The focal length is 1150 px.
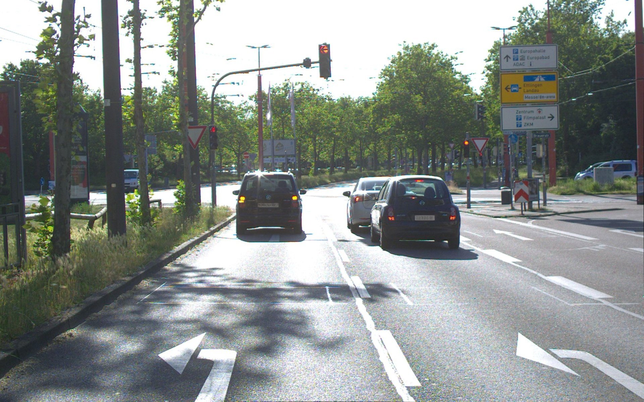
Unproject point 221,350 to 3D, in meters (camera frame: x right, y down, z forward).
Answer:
(-0.86, 1.35, 10.12)

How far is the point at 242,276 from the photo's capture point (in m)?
17.5

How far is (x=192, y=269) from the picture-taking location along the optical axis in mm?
18766

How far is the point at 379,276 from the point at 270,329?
6286 millimetres

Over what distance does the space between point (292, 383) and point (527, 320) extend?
4.49 metres

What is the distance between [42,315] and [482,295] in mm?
6235

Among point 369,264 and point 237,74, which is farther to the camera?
point 237,74

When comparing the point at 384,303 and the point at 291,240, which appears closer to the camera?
the point at 384,303

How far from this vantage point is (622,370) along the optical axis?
918 centimetres

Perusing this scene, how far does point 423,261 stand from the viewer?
68.3 feet

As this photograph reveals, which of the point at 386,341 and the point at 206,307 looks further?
the point at 206,307

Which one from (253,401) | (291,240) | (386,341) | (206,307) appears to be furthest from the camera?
(291,240)

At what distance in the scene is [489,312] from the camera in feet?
42.9

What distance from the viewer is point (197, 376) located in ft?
29.0

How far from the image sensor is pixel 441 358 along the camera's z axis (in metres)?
9.89

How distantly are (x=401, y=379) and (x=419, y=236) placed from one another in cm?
1459

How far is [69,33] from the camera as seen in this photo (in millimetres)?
14857

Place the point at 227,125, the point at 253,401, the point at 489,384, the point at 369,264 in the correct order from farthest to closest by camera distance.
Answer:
the point at 227,125 → the point at 369,264 → the point at 489,384 → the point at 253,401

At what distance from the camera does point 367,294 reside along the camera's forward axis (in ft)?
49.0

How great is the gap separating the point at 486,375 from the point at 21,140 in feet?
30.2

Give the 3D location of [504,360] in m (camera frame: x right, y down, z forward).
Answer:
(1.59, 1.40, 9.87)

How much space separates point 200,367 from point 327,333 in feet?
7.07

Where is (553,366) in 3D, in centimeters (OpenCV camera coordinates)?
(191, 138, 936)
